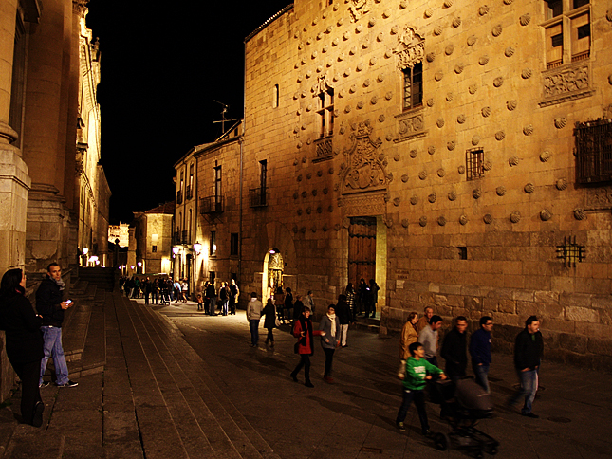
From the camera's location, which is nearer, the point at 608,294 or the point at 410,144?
the point at 608,294

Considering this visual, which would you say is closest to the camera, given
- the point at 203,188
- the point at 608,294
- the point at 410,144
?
the point at 608,294

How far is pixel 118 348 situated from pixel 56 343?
10.8 ft

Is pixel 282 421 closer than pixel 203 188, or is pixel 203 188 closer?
pixel 282 421

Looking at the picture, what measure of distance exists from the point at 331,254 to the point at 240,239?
7.26 meters

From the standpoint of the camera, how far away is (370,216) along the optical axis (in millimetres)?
16990

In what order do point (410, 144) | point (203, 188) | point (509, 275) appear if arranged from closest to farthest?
1. point (509, 275)
2. point (410, 144)
3. point (203, 188)

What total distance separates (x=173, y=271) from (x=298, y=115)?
22.2m

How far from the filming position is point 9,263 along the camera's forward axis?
7.09 metres

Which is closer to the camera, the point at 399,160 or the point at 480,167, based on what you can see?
the point at 480,167

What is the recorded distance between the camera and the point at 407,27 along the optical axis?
14.8 metres

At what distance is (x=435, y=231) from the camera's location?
44.4 feet

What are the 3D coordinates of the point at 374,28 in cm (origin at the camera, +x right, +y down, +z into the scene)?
(231, -679, 1613)

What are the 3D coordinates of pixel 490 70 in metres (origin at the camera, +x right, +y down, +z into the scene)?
(4.73, -4.09, 12.30)

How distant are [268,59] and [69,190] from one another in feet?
34.0

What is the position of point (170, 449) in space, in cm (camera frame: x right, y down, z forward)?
(-143, 232, 500)

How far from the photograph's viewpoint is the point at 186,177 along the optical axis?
33.1 m

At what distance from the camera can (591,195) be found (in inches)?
395

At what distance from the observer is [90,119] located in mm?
38500

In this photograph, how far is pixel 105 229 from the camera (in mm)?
60367

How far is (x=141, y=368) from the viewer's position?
831cm

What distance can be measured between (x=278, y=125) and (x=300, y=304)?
9548 millimetres

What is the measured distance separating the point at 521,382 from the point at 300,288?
12.4 m
